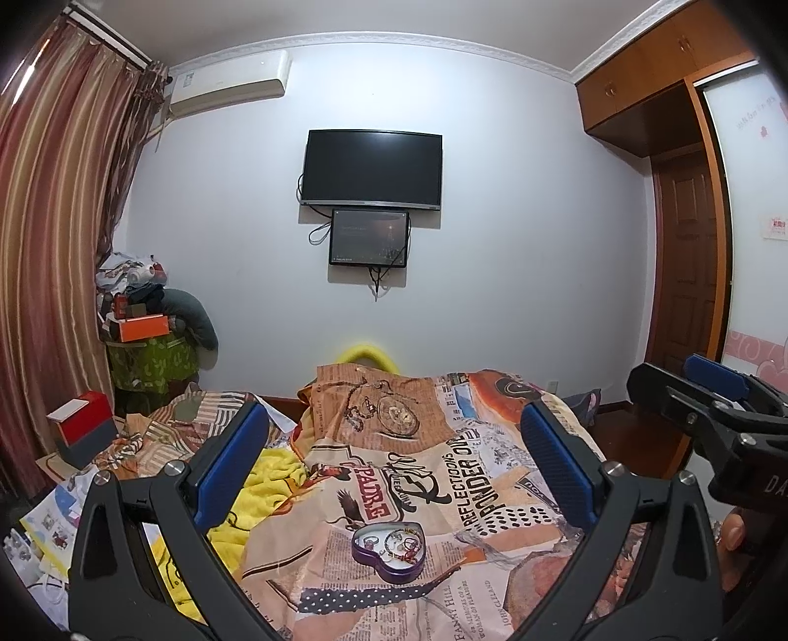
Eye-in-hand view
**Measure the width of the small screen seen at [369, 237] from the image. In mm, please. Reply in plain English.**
The width across the small screen seen at [369, 237] works out to 396 millimeters.

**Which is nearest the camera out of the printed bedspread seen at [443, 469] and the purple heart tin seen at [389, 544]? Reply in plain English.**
Between the purple heart tin seen at [389, 544] and the printed bedspread seen at [443, 469], the nearer to the camera turns out to be the purple heart tin.

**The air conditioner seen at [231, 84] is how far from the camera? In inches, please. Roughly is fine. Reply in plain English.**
The air conditioner seen at [231, 84] lies at roughly 48 inches from the camera.

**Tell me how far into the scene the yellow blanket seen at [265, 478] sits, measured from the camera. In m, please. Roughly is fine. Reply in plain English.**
The distance from the camera to the yellow blanket seen at [265, 478] is 0.52 meters.

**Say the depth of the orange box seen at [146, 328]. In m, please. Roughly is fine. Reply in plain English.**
Measured from the camera, the orange box seen at [146, 328] is 1.11 meters away.

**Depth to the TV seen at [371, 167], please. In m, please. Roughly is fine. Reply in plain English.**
The TV seen at [371, 167] is at a depth of 1.46 meters.

